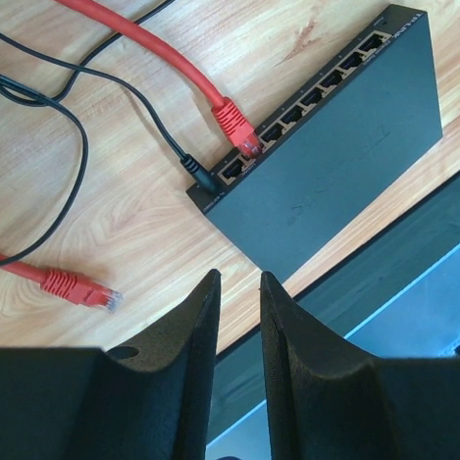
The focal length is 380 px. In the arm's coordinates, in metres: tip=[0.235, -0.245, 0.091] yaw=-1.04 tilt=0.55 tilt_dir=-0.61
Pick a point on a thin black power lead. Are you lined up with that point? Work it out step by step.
Thin black power lead: at (197, 175)
Where the gripper would land: (165, 183)
Offset right in the picture ≈ 0.012 m
Offset up in the picture ≈ 0.012 m
Picture right, in the arm's axes = (cos(yaw), sin(yaw)) = (cos(-1.04), sin(-1.04)) = (0.506, -0.862)
Picture up, in the arm's axes = (-sin(yaw), cos(yaw)) = (0.862, 0.506)
Move = offset right × picture right + offset up × picture up = 0.012 × (0.506, -0.862) + 0.012 × (0.862, 0.506) = (0.016, -0.004) m
Target = tip + move = (0.235, -0.245) + (0.016, -0.004) = (0.251, -0.249) m
Distance to move = √(0.016² + (-0.004)²) = 0.016 m
Lined up (within 0.02 m)? 0.016 < 0.02, so yes
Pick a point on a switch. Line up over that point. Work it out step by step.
Switch: at (339, 146)
Where the gripper would land: (165, 183)
Offset right in the picture ≈ 0.099 m
Offset up in the picture ≈ 0.010 m
Picture right, in the arm's axes = (cos(yaw), sin(yaw)) = (cos(-1.04), sin(-1.04)) = (0.506, -0.862)
Picture up, in the arm's axes = (-sin(yaw), cos(yaw)) = (0.862, 0.506)
Move = offset right × picture right + offset up × picture up = 0.099 × (0.506, -0.862) + 0.010 × (0.862, 0.506) = (0.059, -0.080) m
Target = tip + move = (0.235, -0.245) + (0.059, -0.080) = (0.294, -0.325) m
Distance to move = √(0.059² + (-0.080)²) = 0.099 m
Lined up before the move (within 0.02 m)? 0.099 ≥ 0.02, so no
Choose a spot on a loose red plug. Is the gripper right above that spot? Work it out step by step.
Loose red plug: at (74, 286)
Where the gripper would land: (165, 183)
Offset right in the picture ≈ -0.061 m
Offset up in the picture ≈ -0.040 m
Picture right, in the arm's axes = (cos(yaw), sin(yaw)) = (cos(-1.04), sin(-1.04)) = (0.506, -0.862)
Picture up, in the arm's axes = (-sin(yaw), cos(yaw)) = (0.862, 0.506)
Move = offset right × picture right + offset up × picture up = -0.061 × (0.506, -0.862) + (-0.040) × (0.862, 0.506) = (-0.065, 0.032) m
Target = tip + move = (0.235, -0.245) + (-0.065, 0.032) = (0.170, -0.213) m
Distance to move = √((-0.065)² + 0.032²) = 0.072 m
Lined up (within 0.02 m)? 0.072 ≥ 0.02, so no
